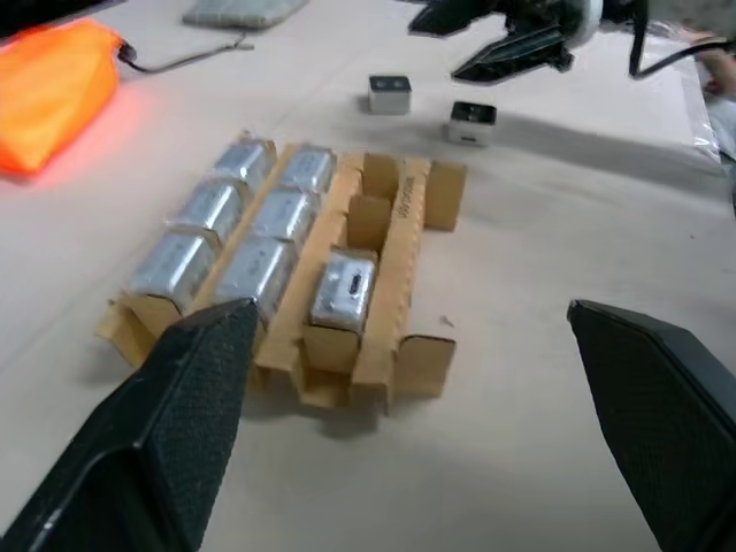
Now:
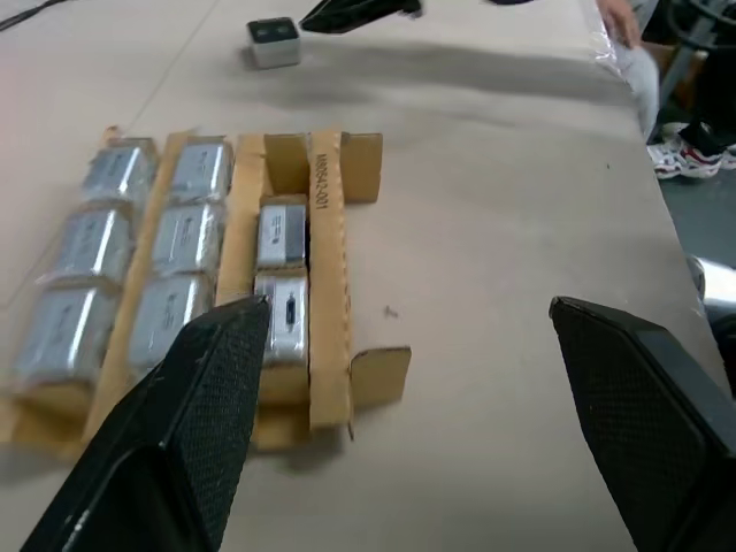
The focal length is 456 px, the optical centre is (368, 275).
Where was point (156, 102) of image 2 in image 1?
[282, 127]
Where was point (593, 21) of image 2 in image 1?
[697, 113]
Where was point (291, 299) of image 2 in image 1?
[358, 274]
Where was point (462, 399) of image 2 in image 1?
[500, 408]
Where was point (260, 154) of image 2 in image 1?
[358, 169]
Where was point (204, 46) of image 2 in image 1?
[330, 92]
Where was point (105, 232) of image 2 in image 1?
[221, 200]
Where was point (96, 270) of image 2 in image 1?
[208, 225]
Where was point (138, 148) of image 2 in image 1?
[262, 147]
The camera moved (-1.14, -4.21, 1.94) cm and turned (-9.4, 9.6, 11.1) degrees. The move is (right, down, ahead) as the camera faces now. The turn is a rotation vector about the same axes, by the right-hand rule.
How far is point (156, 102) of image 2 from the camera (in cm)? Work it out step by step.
In image 1: (282, 127)
Lens distortion: small
Corrected for the turn = (282, 127) rotated by (9.4, -9.6, -11.1) degrees = (152, 59)
Disparity in y = 59 − 102 = -43 px
Pixels from centre = 59 − 275 = -216 px
Depth = (focal length × move down − pixels from centre × move ahead) ÷ disparity = (456 × (-4.21) − (-216) × 1.94) ÷ (-43) = (-1919.76 − (-419.04)) ÷ (-43) = -1500.72 ÷ (-43) = 34.9 cm
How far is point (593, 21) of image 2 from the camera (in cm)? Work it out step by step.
In image 1: (697, 113)
Lens distortion: small
Corrected for the turn = (697, 113) rotated by (9.4, -9.6, -11.1) degrees = (572, -10)
Disparity in y = -10 − 21 = -31 px
Pixels from centre = -10 − 275 = -285 px
Depth = (focal length × move down − pixels from centre × move ahead) ÷ disparity = (456 × (-4.21) − (-285) × 1.94) ÷ (-31) = (-1919.76 − (-552.9)) ÷ (-31) = -1366.86 ÷ (-31) = 44.1 cm
